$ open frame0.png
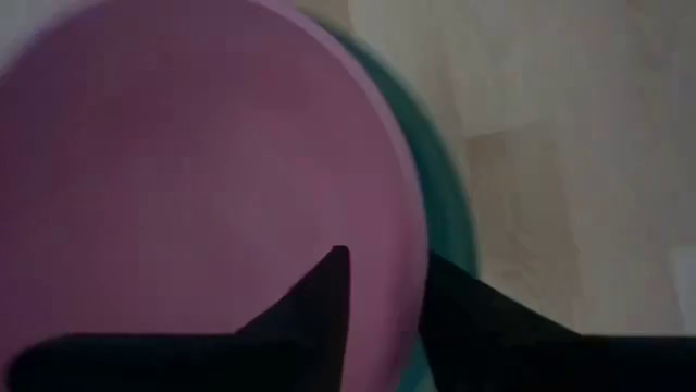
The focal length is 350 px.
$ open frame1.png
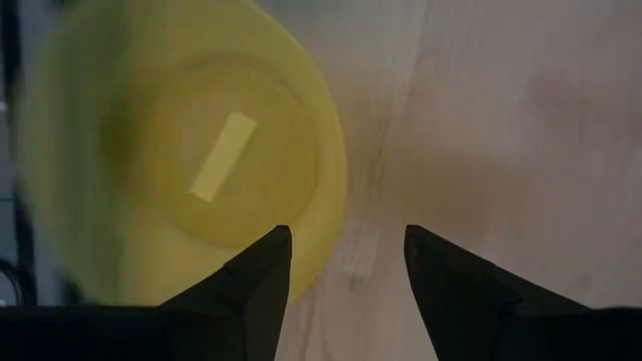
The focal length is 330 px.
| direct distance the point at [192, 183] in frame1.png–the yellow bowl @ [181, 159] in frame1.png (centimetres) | 1 |
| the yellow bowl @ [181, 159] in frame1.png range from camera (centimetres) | 14 |
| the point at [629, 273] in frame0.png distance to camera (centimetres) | 17 |
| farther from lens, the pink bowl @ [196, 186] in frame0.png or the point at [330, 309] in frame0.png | pink bowl @ [196, 186] in frame0.png |
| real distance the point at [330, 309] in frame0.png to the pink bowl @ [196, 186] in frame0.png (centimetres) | 10 |
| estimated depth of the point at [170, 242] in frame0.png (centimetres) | 14 |
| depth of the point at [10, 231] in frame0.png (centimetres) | 13 |
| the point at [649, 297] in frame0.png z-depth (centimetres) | 17 |
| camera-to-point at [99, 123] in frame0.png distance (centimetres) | 13 |
